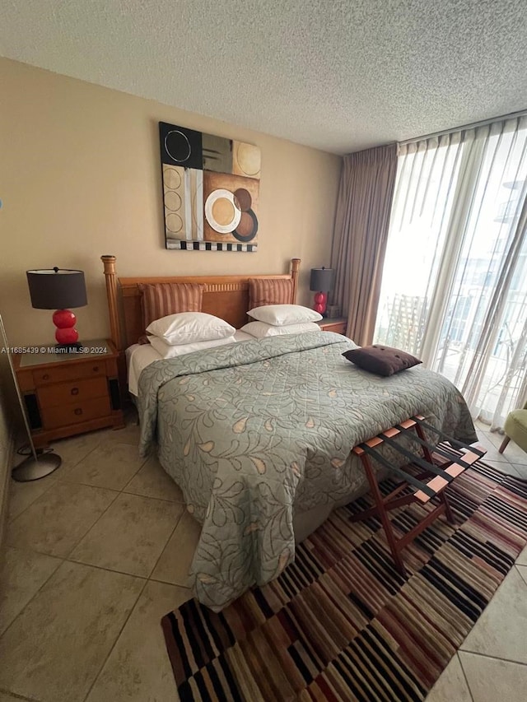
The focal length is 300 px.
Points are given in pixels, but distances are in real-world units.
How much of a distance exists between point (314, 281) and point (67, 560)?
3137 mm

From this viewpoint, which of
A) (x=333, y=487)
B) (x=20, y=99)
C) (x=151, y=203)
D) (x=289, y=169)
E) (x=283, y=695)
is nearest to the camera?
(x=283, y=695)

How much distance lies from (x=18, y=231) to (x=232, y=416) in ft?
6.65

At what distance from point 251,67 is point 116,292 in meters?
1.84

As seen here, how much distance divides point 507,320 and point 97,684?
10.9 ft

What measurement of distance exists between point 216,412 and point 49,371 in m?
1.37

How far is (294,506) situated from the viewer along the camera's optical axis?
1.37m

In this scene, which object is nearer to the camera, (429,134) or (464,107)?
(464,107)

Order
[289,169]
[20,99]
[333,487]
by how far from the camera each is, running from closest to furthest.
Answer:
1. [333,487]
2. [20,99]
3. [289,169]

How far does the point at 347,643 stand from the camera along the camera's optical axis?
1166mm

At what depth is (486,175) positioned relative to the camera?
245cm

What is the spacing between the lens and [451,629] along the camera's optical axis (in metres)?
1.23

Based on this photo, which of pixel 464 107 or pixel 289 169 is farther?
pixel 289 169

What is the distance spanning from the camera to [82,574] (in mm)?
1356

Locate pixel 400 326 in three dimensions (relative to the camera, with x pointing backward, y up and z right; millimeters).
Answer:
(-3238, 270, 1501)

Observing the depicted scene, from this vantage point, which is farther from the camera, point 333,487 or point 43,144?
point 43,144

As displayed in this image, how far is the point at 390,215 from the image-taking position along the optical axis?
309 cm

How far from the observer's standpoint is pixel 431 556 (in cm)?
153

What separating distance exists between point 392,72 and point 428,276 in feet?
5.62

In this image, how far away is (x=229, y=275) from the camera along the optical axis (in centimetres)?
306

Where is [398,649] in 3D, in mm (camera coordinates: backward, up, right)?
(-1162, -1174, 532)

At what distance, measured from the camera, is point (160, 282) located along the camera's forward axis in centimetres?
266

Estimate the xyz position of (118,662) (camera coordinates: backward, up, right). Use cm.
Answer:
(-108, -113, -53)
